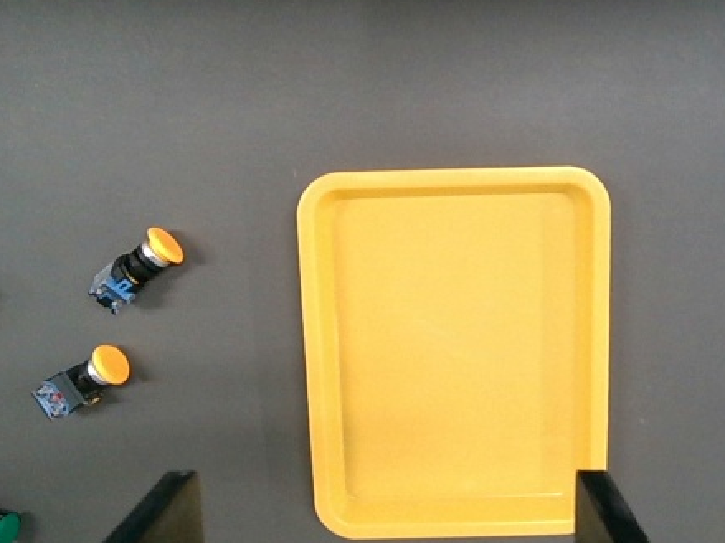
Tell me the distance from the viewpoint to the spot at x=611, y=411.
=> Approximately 57.5 cm.
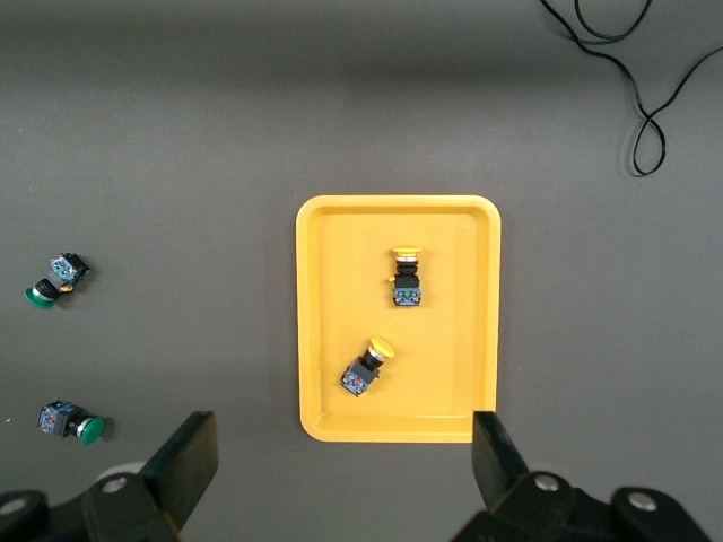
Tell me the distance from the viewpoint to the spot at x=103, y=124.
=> Approximately 59.7 cm.
